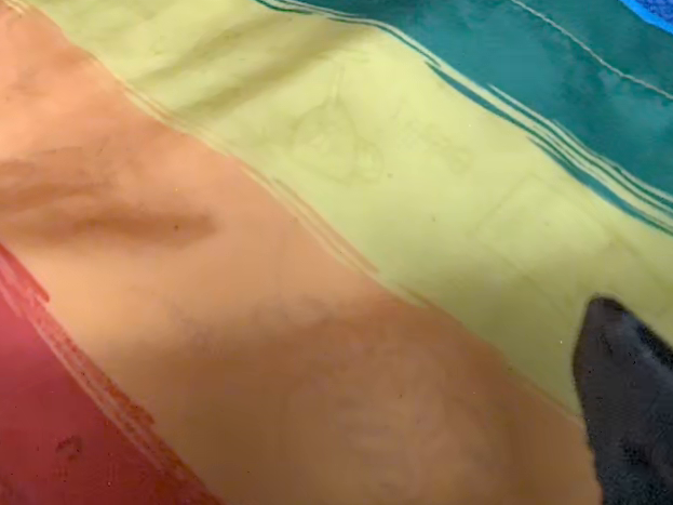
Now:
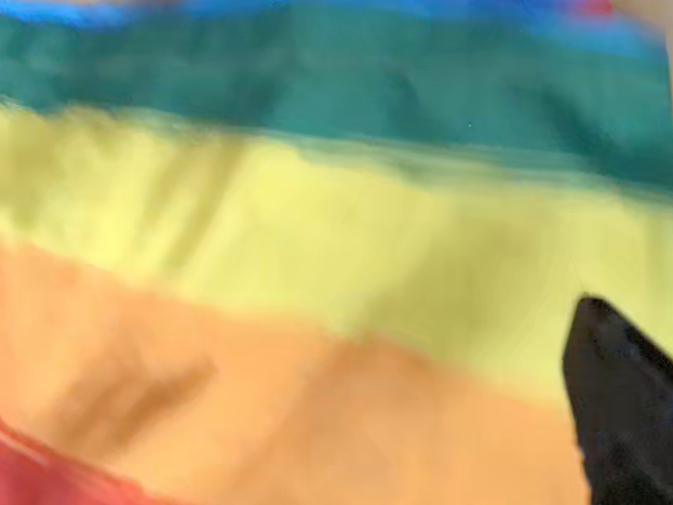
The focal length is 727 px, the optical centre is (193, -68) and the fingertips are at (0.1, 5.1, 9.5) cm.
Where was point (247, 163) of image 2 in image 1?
[357, 47]
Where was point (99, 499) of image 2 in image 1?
out of view
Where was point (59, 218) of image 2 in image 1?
[87, 9]
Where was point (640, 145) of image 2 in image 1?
out of view
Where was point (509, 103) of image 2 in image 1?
out of view
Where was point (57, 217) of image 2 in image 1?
[85, 7]
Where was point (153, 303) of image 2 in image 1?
[162, 131]
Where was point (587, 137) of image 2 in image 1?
out of view
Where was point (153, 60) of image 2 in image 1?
out of view
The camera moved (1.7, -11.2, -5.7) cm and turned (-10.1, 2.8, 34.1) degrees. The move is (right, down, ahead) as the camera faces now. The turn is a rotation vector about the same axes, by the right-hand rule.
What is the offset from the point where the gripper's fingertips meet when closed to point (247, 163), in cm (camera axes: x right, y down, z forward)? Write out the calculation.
Same point in image 1: (357, 47)
Lens distortion: small
Corrected for the turn = (357, 47) rotated by (10.1, -2.8, -34.1) degrees = (321, -175)
Disparity in y = -175 - 163 = -338 px
Pixels from centre = -175 - (-68) = -107 px
Depth = (focal length · move down - pixels from centre · move ahead) / disparity = (727 · (-11.2) - (-107) · (-5.7)) / (-338) = (-8142.4 - 609.9) / (-338) = -8752.3 / (-338) = 25.9 cm
Right of the camera ≈ 1.9 cm
Down from the camera ≈ 7.7 cm
From the fingertips = (right, down, depth) - fingertips = (1.9, 7.7, 25.9) - (0.1, 5.1, 9.5) = (1.8, 2.6, 16.4) cm
Would the fingertips close on that exact spot? no
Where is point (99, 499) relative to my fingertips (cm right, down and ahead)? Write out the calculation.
Same point in image 1: out of view, so can't triangulate
Depth ≈ 24.5 cm
Right of the camera ≈ -3.2 cm
Down from the camera ≈ 17.8 cm
From the fingertips = (right, down, depth) - fingertips = (-3.2, 17.8, 24.5) - (0.1, 5.1, 9.5) = (-3.3, 12.7, 15.0) cm
Would the fingertips close on that exact spot? no
